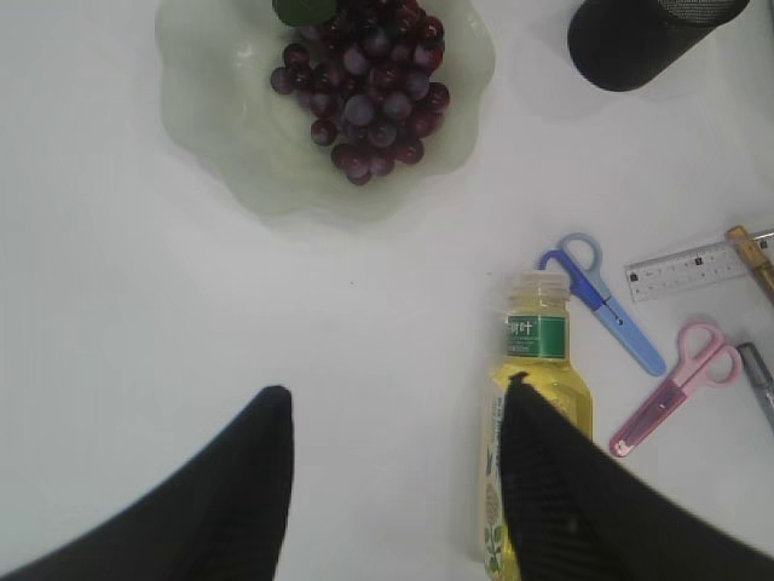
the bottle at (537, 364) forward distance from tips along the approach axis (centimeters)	24.2
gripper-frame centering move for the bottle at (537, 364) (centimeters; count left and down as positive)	-9.4, 12.5
